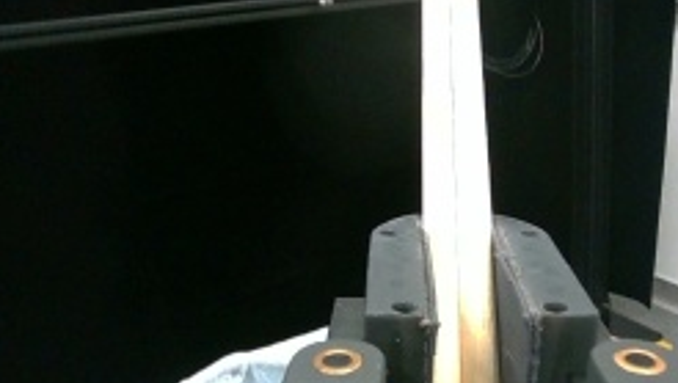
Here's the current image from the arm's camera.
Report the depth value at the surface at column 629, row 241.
approx. 5.2 feet

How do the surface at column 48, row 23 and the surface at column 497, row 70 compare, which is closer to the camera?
the surface at column 48, row 23

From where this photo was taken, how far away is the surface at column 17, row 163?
approx. 3.9 feet

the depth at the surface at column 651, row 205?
approx. 5.0 feet

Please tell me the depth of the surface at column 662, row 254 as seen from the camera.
approx. 5.9 feet

